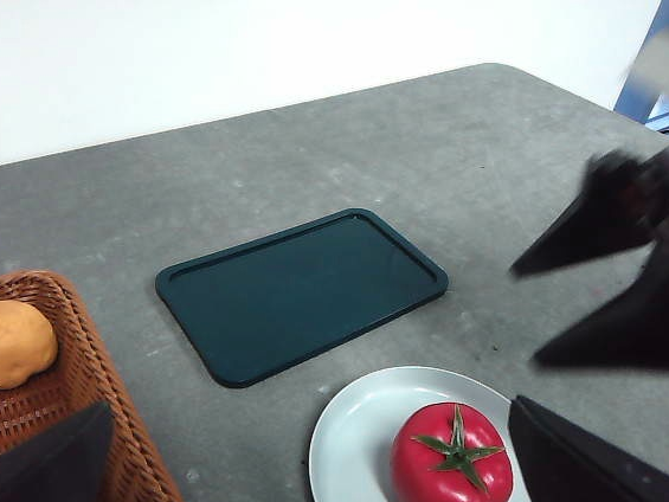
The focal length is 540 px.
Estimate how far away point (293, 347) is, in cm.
47.9
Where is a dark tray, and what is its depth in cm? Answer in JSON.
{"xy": [263, 304], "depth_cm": 51.7}
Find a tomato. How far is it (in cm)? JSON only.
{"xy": [450, 462], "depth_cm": 34.9}
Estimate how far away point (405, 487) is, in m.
0.355
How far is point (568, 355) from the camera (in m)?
0.245
